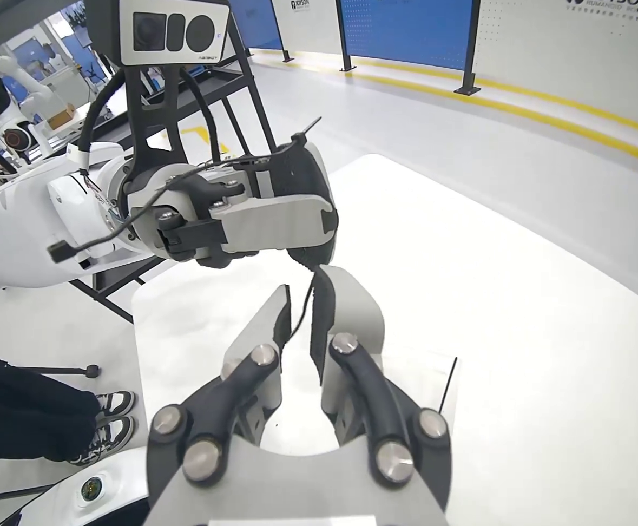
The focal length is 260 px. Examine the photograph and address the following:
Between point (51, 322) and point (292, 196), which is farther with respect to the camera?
point (51, 322)

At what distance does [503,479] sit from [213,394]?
0.970ft

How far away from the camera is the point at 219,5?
129 mm

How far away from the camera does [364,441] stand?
6.3 centimetres

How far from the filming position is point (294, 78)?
2.538 metres

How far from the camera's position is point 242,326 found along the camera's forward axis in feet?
1.203

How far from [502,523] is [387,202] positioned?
1.352ft

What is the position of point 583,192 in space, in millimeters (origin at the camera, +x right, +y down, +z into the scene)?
(1165, -307, 1136)

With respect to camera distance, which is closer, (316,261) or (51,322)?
(316,261)

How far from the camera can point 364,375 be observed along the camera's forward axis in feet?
0.248

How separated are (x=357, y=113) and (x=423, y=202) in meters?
1.708

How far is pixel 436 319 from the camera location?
0.326 m

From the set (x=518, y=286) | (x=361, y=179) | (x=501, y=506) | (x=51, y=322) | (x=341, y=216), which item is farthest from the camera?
(x=51, y=322)

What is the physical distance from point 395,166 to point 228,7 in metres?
0.428

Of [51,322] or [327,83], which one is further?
[327,83]

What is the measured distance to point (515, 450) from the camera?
0.772ft

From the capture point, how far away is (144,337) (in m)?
0.376

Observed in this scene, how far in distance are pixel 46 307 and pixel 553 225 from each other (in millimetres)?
2689

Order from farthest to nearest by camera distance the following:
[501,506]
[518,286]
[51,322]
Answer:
[51,322]
[518,286]
[501,506]

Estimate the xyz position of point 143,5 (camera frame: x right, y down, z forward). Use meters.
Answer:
(-0.075, -0.112, 0.104)

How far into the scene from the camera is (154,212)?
0.128 m

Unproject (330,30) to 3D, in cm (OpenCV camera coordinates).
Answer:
(9.7, -193.7, 216.4)

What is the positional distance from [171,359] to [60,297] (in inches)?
70.53
